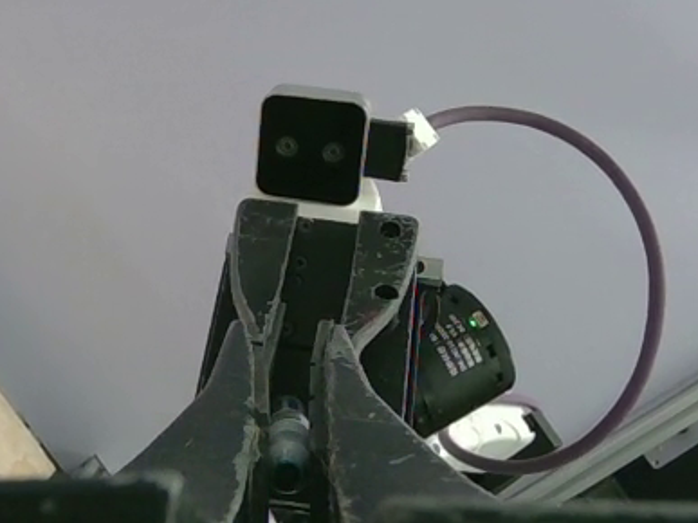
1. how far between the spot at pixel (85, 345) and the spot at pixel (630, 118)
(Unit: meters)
0.609
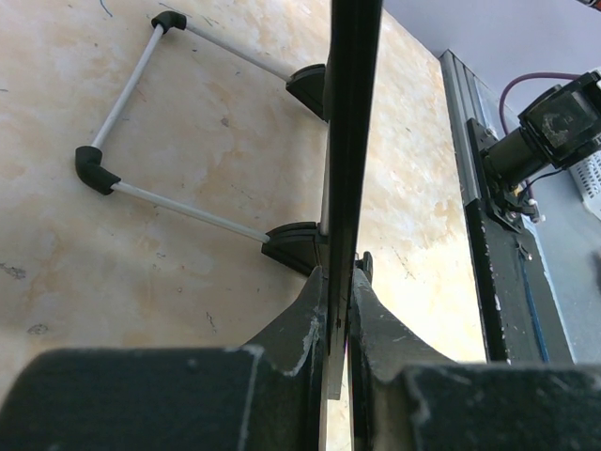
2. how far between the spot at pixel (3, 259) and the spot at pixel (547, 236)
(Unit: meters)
0.601
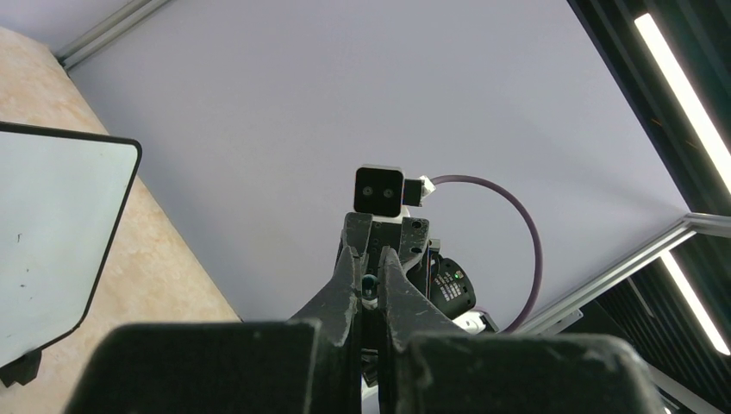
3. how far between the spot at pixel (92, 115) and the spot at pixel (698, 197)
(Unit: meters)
2.930
